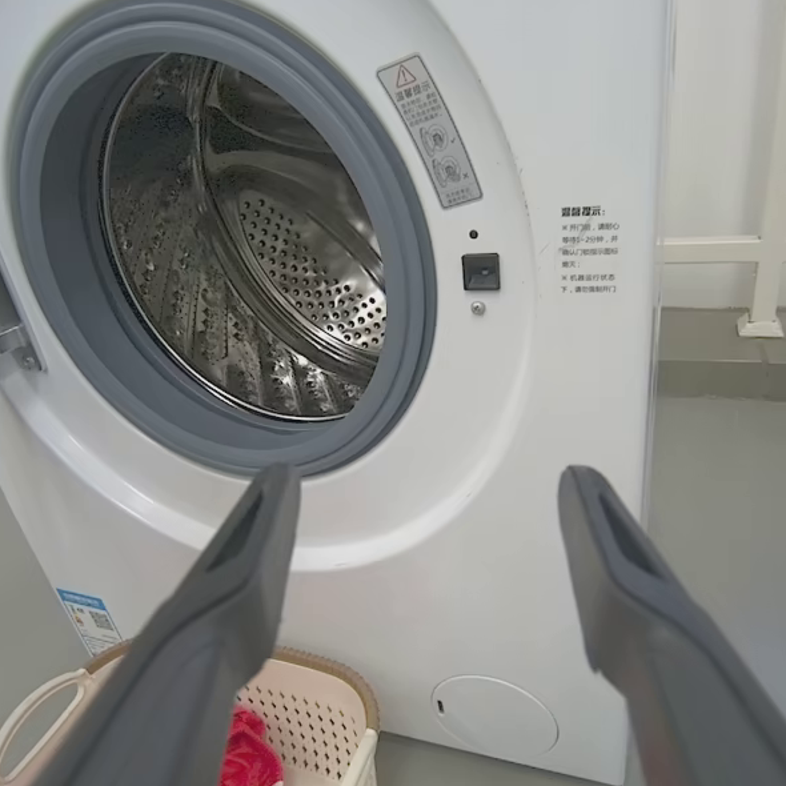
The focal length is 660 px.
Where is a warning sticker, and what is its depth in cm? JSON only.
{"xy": [405, 77], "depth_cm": 34.6}
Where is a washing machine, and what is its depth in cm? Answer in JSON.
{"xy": [204, 224], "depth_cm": 73.8}
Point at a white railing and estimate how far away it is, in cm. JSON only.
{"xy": [778, 248], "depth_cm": 100.9}
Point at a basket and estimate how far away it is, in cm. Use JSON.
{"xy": [311, 697], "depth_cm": 55.1}
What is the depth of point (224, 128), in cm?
69.9
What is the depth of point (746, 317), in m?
1.096
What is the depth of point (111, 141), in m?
0.489
